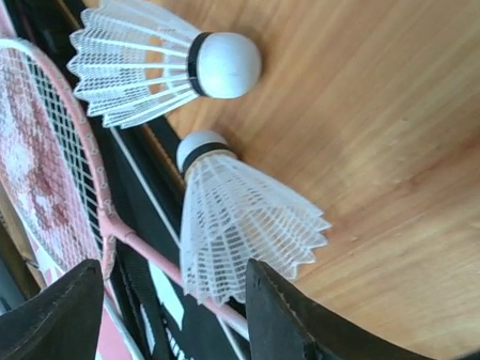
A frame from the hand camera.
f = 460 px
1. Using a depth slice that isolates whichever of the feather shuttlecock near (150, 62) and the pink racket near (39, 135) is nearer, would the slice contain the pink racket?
no
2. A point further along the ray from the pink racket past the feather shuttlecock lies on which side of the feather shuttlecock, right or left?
right
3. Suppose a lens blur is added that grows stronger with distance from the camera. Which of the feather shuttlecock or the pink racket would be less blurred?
the feather shuttlecock
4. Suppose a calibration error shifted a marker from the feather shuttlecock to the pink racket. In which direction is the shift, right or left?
left
